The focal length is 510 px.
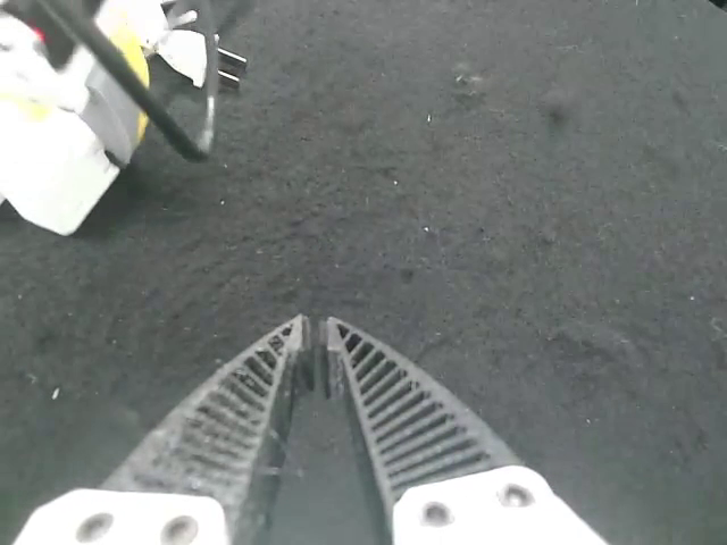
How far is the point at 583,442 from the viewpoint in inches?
7.61

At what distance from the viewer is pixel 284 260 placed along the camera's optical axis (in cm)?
20.6

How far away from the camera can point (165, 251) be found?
20.1 cm

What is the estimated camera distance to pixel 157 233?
0.203 meters

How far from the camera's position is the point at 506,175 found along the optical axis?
0.239 metres

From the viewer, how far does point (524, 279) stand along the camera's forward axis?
218mm

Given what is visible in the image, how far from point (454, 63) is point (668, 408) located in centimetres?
18.5

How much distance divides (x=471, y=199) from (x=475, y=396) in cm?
8.7

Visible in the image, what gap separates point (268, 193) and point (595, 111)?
17.2cm

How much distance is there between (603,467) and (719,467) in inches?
1.89

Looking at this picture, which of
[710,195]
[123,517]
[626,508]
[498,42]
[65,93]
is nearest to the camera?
[123,517]

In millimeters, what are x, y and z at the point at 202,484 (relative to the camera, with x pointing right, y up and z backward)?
(-24, -35, -82)

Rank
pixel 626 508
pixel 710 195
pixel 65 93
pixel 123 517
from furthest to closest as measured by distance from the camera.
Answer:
pixel 710 195 → pixel 626 508 → pixel 65 93 → pixel 123 517

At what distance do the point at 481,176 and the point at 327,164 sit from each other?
0.071 meters

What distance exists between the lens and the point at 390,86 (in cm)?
25.2

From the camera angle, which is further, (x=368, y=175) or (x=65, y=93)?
(x=368, y=175)

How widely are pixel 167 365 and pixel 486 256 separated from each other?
0.134 meters

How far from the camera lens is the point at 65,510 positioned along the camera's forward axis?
73mm

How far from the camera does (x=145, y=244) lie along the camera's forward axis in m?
0.201

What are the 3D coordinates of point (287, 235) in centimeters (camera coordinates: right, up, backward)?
(-2.8, 1.2, -21.1)

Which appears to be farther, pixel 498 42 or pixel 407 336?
pixel 498 42

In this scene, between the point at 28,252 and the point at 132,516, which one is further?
the point at 28,252

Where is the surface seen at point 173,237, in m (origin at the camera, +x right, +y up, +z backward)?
(-0.072, 0.010, -0.204)
